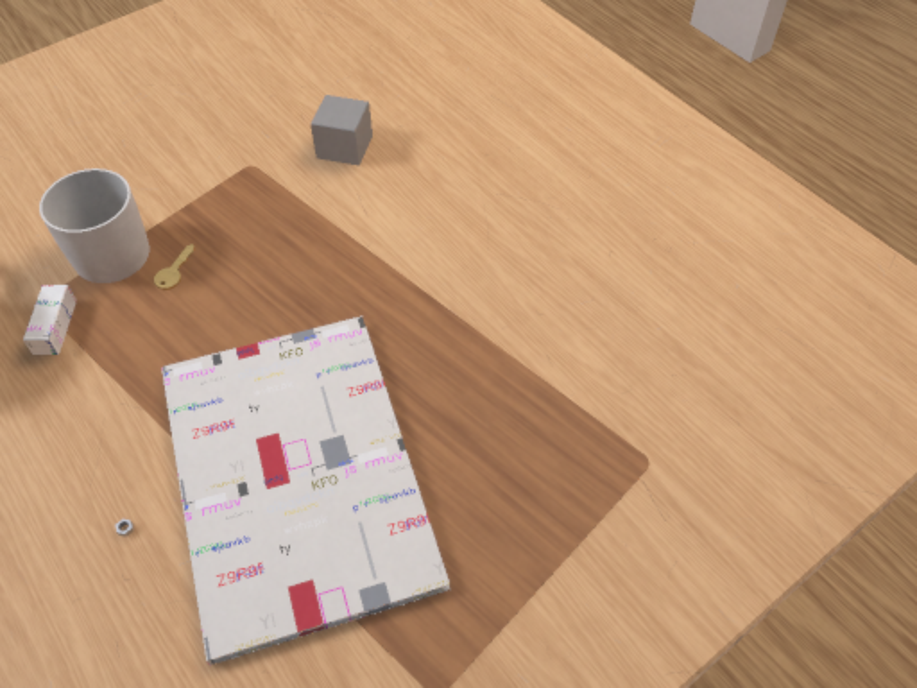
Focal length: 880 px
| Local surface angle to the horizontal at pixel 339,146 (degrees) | 90° |
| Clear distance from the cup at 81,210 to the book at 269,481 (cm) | 10 cm |
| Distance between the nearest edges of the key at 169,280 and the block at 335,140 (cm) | 14 cm |
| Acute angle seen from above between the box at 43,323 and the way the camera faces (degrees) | 0° |
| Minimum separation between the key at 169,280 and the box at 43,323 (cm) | 6 cm |
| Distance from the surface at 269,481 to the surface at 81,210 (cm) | 29 cm |
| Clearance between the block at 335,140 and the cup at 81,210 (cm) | 16 cm |
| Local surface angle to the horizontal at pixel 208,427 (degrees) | 0° |
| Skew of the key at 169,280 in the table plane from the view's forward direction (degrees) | 31° |
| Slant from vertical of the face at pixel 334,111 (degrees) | 90° |
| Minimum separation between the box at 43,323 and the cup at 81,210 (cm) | 2 cm |
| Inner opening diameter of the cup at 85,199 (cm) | 6 cm |
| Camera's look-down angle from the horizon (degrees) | 54° |
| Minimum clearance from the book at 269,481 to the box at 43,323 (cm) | 8 cm |
